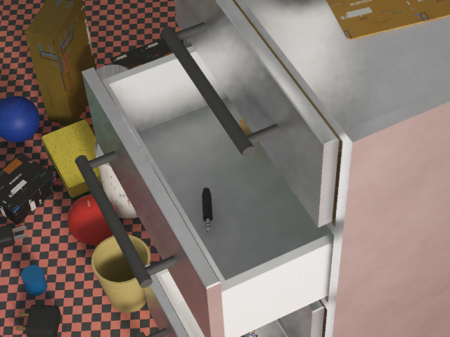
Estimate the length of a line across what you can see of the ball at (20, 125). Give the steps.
Real span ≈ 6.5 cm
Endpoints: (20, 96), (20, 142)
Span in the image = 142 - 96 = 46 px
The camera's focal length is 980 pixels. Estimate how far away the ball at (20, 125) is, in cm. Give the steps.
Distance = focal length * real span / span in the image = 980 * 6.5 / 46 = 138.5 cm
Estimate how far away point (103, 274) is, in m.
1.212
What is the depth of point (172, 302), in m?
1.130
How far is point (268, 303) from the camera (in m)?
0.793
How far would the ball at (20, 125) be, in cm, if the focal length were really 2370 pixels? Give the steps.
Distance = focal length * real span / span in the image = 2370 * 6.5 / 46 = 334.9 cm
